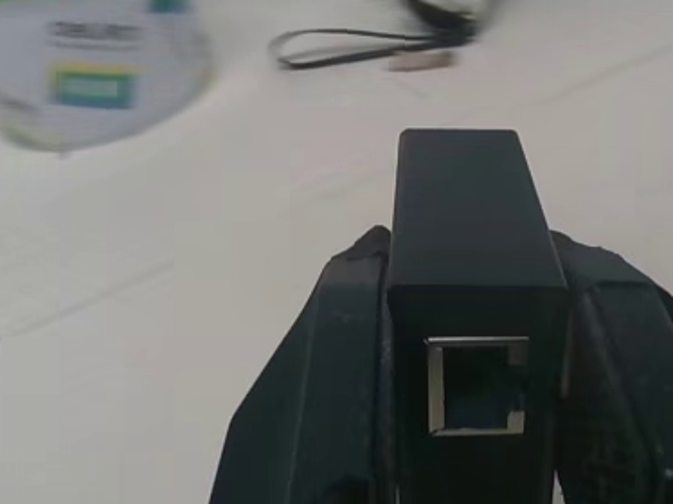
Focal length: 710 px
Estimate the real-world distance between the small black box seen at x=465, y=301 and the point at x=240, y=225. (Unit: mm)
approx. 170 mm
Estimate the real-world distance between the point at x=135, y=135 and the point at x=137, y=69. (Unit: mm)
approx. 26 mm
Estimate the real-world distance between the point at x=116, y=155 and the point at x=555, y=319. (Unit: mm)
approx. 237 mm
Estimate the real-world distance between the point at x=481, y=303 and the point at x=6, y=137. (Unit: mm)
approx. 277 mm
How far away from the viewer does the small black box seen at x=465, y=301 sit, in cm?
approx. 7.0 cm
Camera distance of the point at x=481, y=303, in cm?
approx. 7.0 cm
